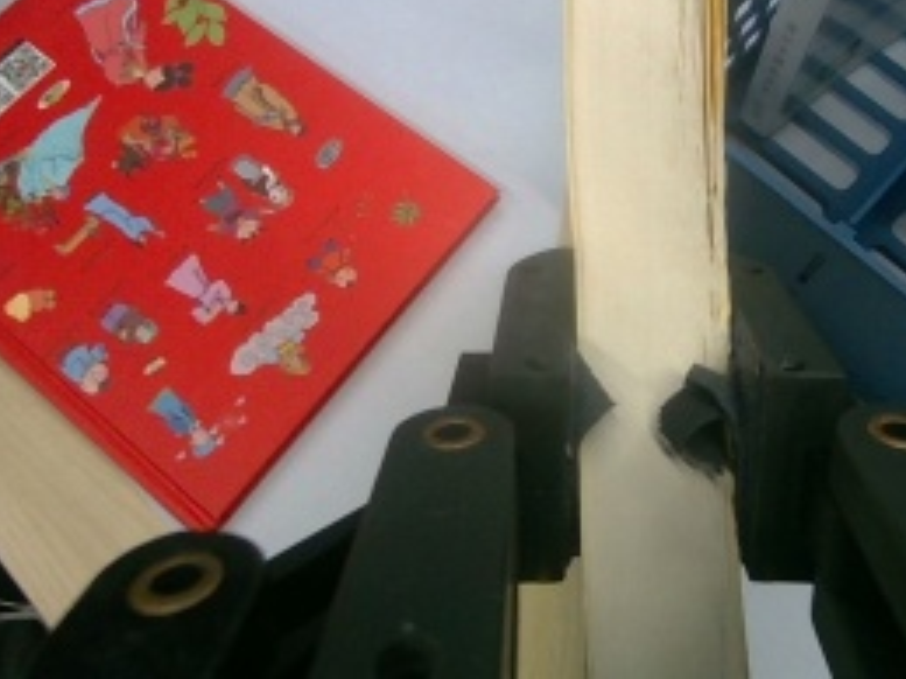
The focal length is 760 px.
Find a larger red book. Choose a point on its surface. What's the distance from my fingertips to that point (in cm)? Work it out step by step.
Where the fingertips would meet: at (625, 303), depth ≈ 11.2 cm
Larger red book: at (162, 208), depth ≈ 31.8 cm
Forward = object depth - fingertip depth = 31.8 - 11.2 = 20.6 cm
Right of the fingertips ≈ -17.8 cm
Down from the fingertips ≈ -2.8 cm
Total distance = √(forward² + right² + down²) = √(20.6² + (-17.8)² + (-2.8)²) = 27.4 cm
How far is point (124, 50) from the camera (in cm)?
34.3
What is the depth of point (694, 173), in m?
0.101
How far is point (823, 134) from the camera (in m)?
0.336
